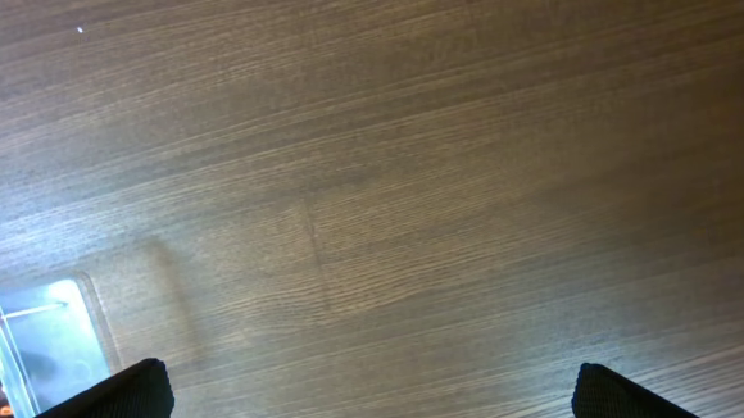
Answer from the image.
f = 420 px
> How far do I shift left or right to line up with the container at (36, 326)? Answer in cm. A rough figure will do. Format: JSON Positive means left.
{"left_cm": 28}
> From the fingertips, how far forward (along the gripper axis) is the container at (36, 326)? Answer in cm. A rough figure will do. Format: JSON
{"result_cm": 20}
